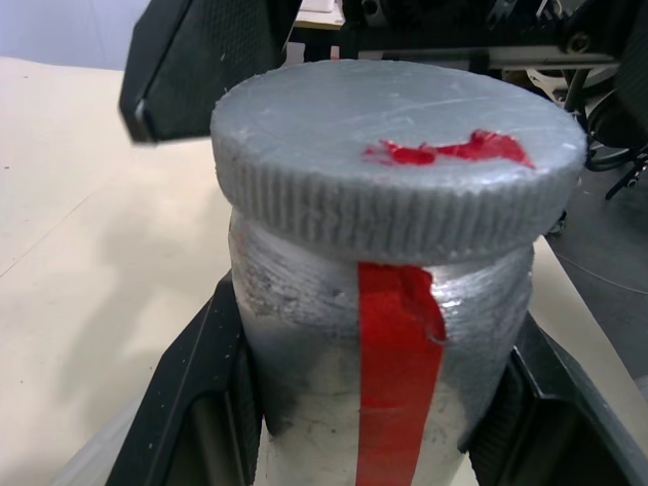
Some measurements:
| the spot at pixel x=244, y=313 distance from lens | 6 cm |
| the jar at x=382, y=378 distance from lens | 6 cm |
| the spot at pixel x=102, y=245 distance from lens | 30 cm |
| the spot at pixel x=234, y=450 distance from lens | 6 cm |
